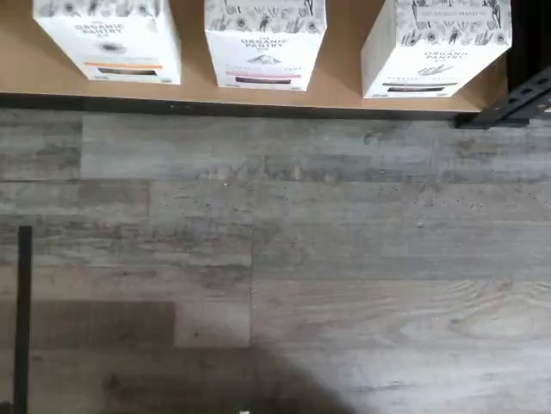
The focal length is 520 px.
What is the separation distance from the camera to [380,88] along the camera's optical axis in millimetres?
661

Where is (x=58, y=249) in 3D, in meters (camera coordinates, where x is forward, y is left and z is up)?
(0.738, 0.316, -0.047)

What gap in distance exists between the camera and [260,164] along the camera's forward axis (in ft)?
2.506

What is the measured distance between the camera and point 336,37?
712mm

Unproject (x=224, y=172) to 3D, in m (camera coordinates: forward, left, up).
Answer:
(0.760, 0.086, 0.065)

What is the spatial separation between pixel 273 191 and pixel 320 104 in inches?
5.65

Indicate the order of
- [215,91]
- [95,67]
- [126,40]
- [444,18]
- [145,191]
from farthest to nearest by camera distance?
[145,191]
[215,91]
[95,67]
[126,40]
[444,18]

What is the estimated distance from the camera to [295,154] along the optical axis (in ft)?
2.521

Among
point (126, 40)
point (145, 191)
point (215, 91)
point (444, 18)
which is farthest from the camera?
point (145, 191)

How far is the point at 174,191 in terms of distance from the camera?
2.470 ft

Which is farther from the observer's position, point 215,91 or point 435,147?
point 435,147

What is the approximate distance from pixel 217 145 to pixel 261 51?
0.226m

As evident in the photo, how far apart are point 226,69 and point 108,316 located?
37.8 centimetres

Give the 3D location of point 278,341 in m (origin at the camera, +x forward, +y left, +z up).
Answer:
(0.740, 0.006, -0.178)

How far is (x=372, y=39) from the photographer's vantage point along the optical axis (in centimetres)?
63.2

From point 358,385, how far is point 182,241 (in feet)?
1.061

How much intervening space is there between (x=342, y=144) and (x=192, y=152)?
22.2 cm

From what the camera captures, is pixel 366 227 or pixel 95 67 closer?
pixel 95 67

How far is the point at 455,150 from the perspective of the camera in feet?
2.566

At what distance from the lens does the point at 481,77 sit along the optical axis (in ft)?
2.338

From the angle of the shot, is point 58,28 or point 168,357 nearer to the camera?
point 58,28

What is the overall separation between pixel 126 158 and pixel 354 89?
339mm

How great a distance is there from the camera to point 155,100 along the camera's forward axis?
0.707 meters
